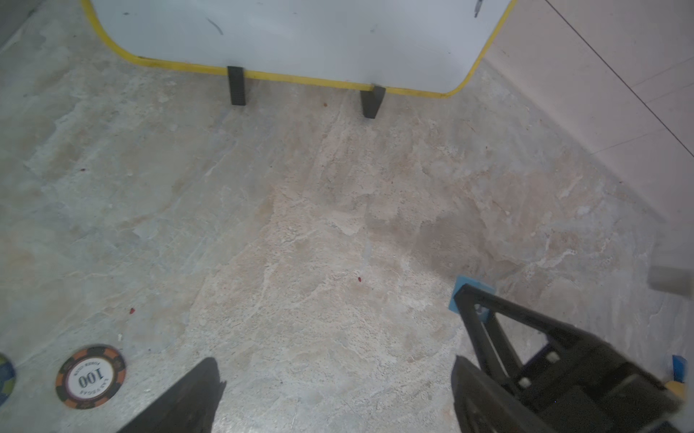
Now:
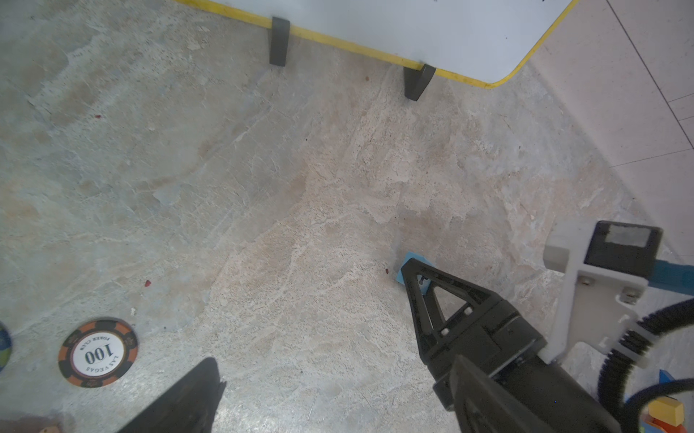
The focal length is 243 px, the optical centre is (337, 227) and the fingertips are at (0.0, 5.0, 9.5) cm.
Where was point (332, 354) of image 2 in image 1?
[310, 363]
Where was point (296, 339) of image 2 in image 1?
[274, 351]
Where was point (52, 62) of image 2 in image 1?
[43, 129]
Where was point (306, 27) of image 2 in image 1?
[258, 70]
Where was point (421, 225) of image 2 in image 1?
[391, 232]
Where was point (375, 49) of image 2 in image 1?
[325, 79]
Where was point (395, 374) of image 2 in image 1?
[376, 379]
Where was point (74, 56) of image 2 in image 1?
[61, 122]
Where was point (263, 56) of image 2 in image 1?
[226, 98]
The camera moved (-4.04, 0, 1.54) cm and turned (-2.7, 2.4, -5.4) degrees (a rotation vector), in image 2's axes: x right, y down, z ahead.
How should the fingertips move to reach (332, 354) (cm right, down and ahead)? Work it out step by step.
In image 1: (310, 363)
Lens distortion: small
Without the rotation = (310, 363) rotated by (2.7, -2.4, 5.4) degrees = (288, 346)
Parallax in x = 288 - 332 = -44 px
Pixels from centre = 288 - 337 = -49 px
Depth = (focal length * move right - pixels from centre * move ahead) / parallax = (243 * (-4.04) - (-49) * 1.54) / (-44) = (-981.72 - (-75.46)) / (-44) = -906.26 / (-44) = 20.6 cm
Right of the camera: about -0.4 cm
Down from the camera: about 10.1 cm
Offset = (right, down, depth) - fingertips = (-0.4, 10.1, 20.6) - (0.0, 5.0, 9.5) = (-0.4, 5.1, 11.1) cm
Would the fingertips close on that exact spot? no
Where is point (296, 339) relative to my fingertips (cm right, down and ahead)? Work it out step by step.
In image 1: (274, 351)
Lens distortion: small
Without the rotation = (274, 351) rotated by (2.7, -2.4, 5.4) degrees = (254, 332)
Parallax in x = 254 - 296 = -42 px
Pixels from centre = 254 - 337 = -83 px
Depth = (focal length * move right - pixels from centre * move ahead) / parallax = (243 * (-4.04) - (-83) * 1.54) / (-42) = (-981.72 - (-127.82)) / (-42) = -853.9 / (-42) = 20.3 cm
Right of the camera: about -3.4 cm
Down from the camera: about 8.8 cm
Offset = (right, down, depth) - fingertips = (-3.4, 8.8, 20.3) - (0.0, 5.0, 9.5) = (-3.4, 3.8, 10.8) cm
Would the fingertips close on that exact spot? no
